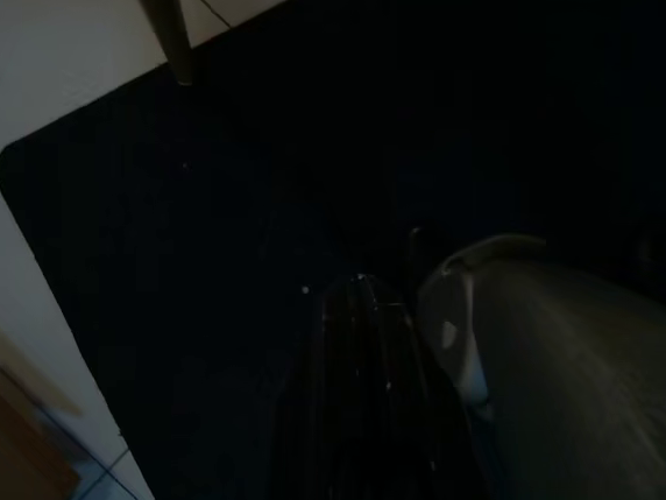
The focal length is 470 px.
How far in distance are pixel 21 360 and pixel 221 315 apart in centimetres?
29.9

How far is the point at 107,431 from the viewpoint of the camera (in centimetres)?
64.2

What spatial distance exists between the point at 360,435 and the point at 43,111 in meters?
0.703

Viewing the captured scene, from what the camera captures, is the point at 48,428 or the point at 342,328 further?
the point at 48,428

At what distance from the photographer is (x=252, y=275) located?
0.612 metres

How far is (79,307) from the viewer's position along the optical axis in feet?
2.062

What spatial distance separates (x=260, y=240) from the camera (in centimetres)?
60.5

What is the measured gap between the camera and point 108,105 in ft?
1.960

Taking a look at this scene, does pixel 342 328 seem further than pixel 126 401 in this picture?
No

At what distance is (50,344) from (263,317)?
0.306 metres

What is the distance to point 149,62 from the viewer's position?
0.588m

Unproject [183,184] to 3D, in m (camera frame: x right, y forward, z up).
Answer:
(-0.200, 0.603, 0.087)

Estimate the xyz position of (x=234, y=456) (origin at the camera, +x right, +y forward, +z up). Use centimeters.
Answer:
(-13.9, 64.4, -29.0)

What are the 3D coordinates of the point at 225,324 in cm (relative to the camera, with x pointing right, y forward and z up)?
(-14.7, 62.2, -10.1)

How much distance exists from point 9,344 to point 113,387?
0.159 metres

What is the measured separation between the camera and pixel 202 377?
63.2 centimetres

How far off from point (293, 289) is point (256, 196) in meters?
0.133

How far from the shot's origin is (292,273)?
1.995 feet

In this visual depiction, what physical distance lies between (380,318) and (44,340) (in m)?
0.696

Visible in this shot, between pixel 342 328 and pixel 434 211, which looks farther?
pixel 434 211

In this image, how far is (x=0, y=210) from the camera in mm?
617
